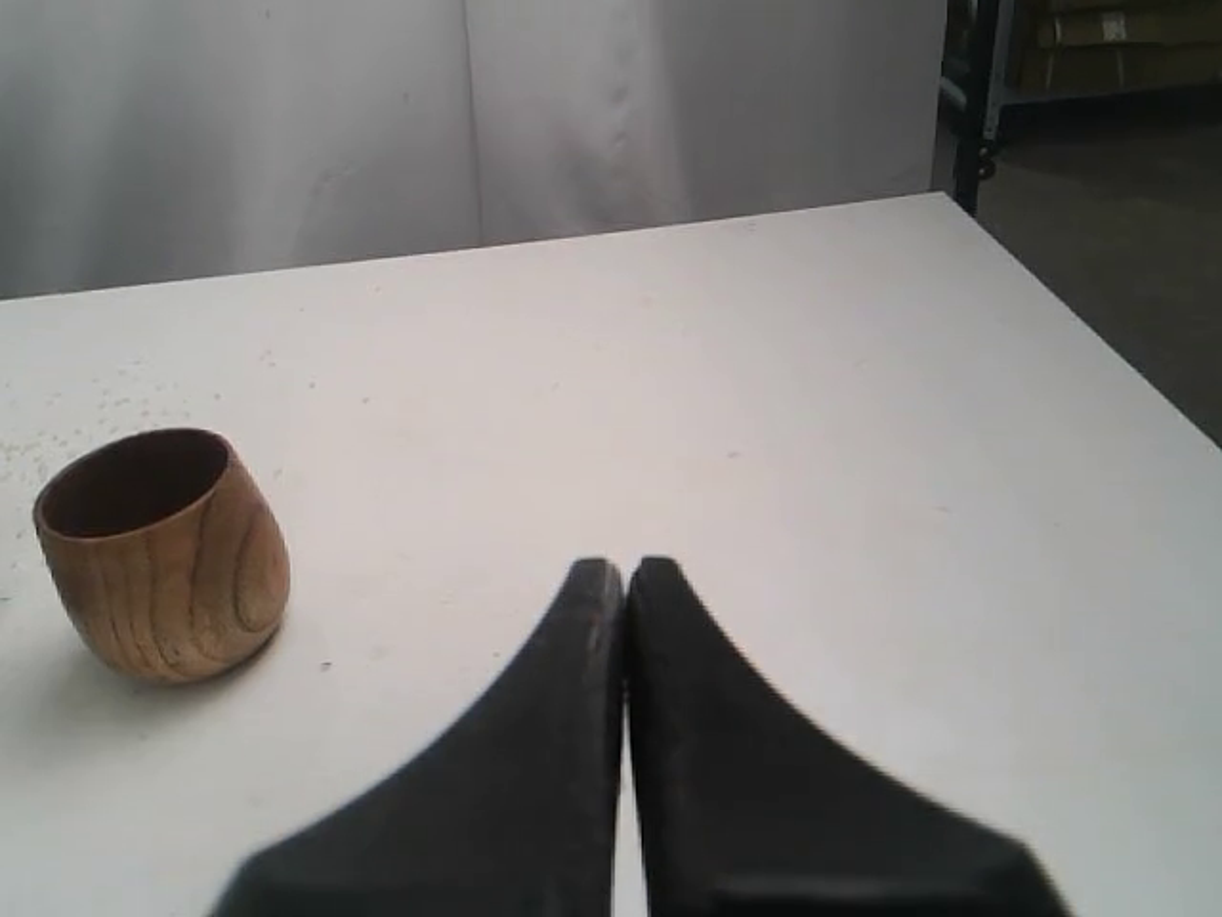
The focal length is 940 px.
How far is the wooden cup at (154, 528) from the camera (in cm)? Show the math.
Actual span ≈ 9.6 cm
Endpoints: (117, 441), (217, 675)
Span in the image = √((217 - 117)² + (675 - 441)²) = 254 px
Distance from the camera = focal length · actual span / span in the image = 940 · 9.6 / 254 = 35.5 cm
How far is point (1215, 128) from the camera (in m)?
3.070
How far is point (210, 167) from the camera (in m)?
0.849
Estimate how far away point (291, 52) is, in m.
0.805
